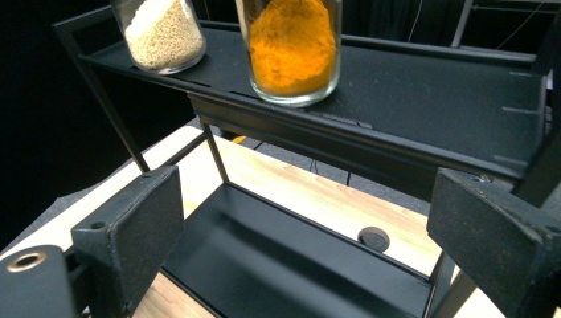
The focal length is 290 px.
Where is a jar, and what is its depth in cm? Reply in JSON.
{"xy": [291, 28], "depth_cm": 14.9}
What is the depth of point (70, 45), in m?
0.286
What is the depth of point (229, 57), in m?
0.257
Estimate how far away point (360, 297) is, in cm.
35.8
